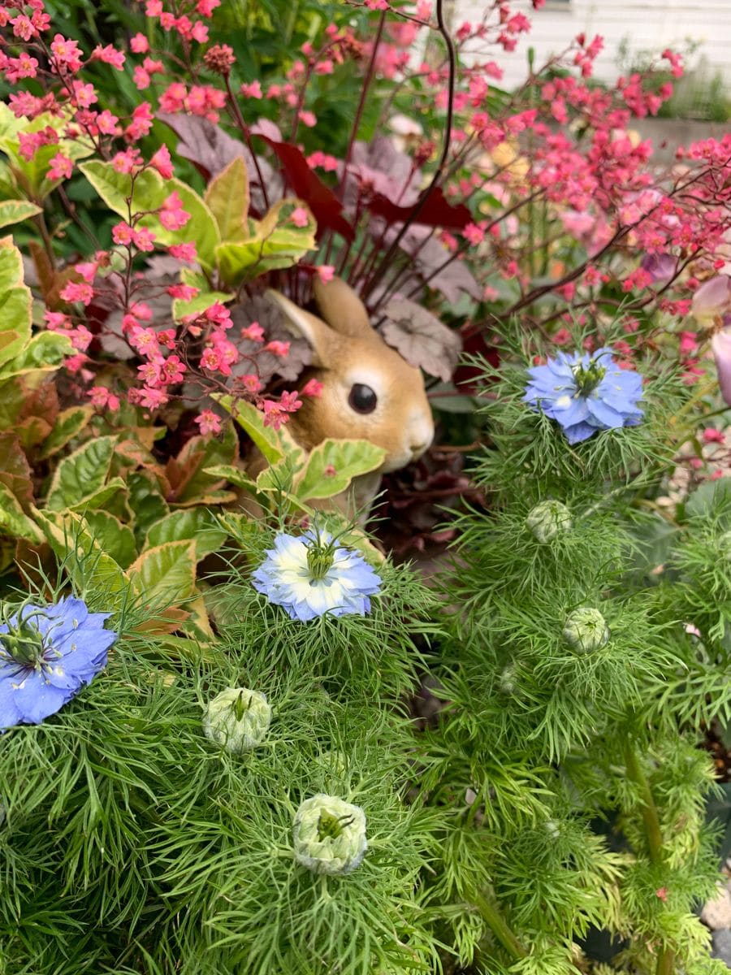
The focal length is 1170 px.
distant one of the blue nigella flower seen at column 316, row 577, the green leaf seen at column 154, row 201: green leaf
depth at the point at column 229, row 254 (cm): 50
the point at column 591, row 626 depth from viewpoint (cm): 38
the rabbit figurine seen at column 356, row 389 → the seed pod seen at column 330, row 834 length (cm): 23
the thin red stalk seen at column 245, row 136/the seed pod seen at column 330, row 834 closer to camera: seed pod
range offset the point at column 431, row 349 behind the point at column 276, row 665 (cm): 15
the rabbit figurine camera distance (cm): 50
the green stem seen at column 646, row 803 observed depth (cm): 46
